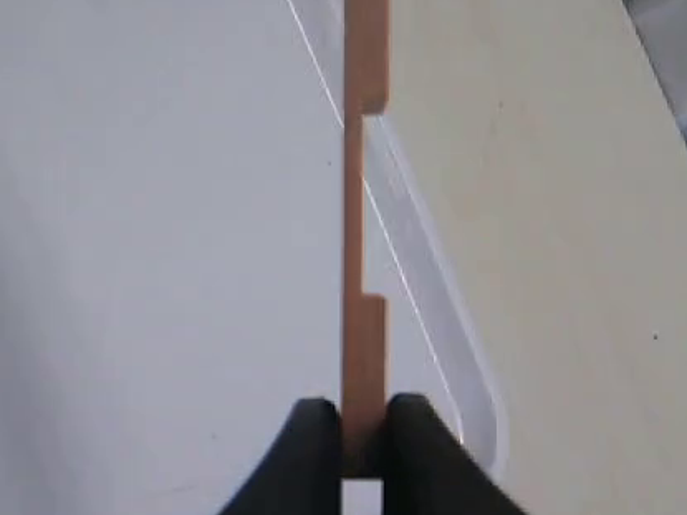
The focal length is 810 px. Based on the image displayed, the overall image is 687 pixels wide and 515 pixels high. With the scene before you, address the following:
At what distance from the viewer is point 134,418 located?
0.230 m

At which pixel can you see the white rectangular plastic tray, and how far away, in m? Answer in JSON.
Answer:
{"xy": [52, 235], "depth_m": 0.229}

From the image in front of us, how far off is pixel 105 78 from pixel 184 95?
0.091 ft

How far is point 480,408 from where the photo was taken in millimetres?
325

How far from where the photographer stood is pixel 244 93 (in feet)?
0.944

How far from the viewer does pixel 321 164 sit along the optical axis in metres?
0.305

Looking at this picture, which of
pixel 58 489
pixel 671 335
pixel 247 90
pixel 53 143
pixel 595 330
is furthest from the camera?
pixel 671 335

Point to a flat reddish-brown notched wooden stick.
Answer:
(353, 154)

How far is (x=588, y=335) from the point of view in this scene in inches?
15.47

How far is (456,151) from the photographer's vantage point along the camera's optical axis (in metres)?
0.363

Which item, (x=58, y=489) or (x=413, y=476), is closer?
(x=413, y=476)

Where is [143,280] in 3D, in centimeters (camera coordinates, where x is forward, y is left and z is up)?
(24.3, 6.0, -0.7)

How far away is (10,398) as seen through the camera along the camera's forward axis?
0.209 m

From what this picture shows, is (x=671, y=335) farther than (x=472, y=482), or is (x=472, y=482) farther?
(x=671, y=335)

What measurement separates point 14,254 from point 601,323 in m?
0.285

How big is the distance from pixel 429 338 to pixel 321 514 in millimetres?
235

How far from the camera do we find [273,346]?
0.268m

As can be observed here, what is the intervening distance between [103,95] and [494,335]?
0.187m

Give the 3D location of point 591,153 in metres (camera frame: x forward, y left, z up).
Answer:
(0.440, -0.132, 0.056)
